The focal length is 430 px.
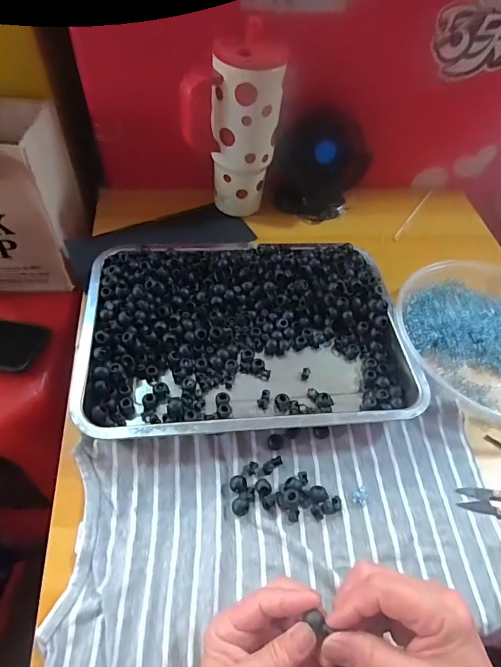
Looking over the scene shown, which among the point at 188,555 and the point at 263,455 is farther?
the point at 263,455

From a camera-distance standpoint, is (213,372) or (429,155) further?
(429,155)

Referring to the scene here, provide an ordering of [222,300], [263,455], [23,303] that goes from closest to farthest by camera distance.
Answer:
1. [263,455]
2. [222,300]
3. [23,303]

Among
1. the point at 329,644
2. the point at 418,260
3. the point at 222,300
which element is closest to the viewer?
the point at 329,644

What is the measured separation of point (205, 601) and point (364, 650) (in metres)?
0.14

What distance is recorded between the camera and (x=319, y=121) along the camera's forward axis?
574 mm

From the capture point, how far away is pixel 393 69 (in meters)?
0.55

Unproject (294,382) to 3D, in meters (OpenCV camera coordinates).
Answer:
(0.049, 0.054, 0.475)

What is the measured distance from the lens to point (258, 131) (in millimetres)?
525

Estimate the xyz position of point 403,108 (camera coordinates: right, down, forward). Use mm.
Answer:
(215, -315, 600)

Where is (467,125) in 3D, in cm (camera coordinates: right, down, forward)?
(32.6, -31.2, 64.1)

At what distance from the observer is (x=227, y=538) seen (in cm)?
37.1

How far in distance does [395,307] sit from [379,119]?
29.0cm

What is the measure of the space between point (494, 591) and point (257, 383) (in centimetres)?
27.7

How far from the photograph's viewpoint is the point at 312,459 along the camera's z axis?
418 mm

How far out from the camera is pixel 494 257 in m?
0.63

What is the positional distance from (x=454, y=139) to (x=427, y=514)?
0.56 m

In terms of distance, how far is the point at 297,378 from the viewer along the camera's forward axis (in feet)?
1.57

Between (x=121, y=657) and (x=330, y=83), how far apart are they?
64.2 cm

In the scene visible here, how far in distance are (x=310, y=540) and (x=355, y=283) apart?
11.26 inches

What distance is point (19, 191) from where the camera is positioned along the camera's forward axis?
496 mm

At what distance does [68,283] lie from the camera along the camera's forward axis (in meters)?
0.62

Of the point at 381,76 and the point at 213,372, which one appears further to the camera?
the point at 381,76
